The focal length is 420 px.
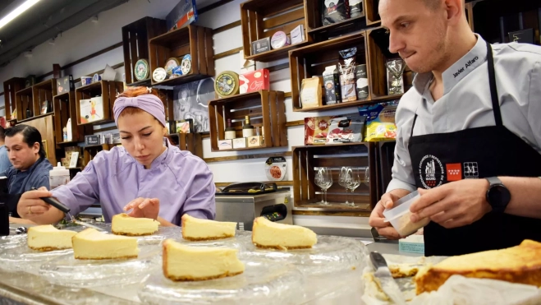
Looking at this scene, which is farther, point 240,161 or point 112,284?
point 240,161

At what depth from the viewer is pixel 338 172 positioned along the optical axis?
137 inches

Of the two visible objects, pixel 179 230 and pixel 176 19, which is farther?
pixel 176 19

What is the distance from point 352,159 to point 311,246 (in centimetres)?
239

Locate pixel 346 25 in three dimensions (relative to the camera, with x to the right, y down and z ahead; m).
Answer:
(0.59, -0.99, 3.29)

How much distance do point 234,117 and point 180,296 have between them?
11.6 ft

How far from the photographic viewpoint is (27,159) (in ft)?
13.1

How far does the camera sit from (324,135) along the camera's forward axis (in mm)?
3445

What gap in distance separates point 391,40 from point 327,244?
0.77 metres

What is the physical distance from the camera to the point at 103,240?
105cm

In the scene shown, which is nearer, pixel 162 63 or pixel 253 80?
pixel 253 80

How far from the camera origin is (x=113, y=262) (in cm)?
101

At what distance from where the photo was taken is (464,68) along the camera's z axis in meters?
1.42

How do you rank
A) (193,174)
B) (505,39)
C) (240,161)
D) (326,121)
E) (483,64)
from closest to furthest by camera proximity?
(483,64)
(193,174)
(505,39)
(326,121)
(240,161)

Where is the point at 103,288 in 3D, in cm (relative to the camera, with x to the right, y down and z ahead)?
(-34, 27, 86)

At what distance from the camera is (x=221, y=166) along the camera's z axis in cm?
439

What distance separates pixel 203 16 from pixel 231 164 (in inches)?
62.1

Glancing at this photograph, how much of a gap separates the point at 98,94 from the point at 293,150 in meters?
3.60

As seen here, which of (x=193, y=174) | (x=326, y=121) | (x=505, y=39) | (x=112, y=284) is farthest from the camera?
(x=326, y=121)

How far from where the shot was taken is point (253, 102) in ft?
13.1

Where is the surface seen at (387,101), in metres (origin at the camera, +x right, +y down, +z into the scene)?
(0.85, -0.37, 3.09)

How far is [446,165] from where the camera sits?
147 cm

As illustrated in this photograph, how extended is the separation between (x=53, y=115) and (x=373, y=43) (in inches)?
201
